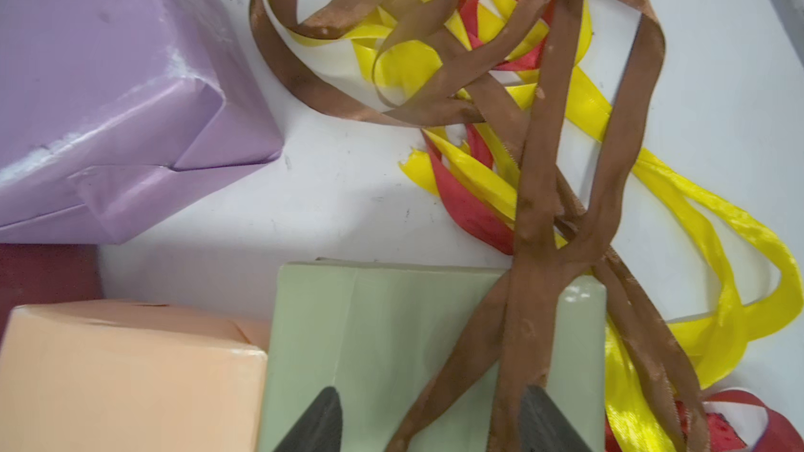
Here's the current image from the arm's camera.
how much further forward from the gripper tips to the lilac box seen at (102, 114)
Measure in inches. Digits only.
3.1
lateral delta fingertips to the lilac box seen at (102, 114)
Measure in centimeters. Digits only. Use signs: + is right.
-13.7
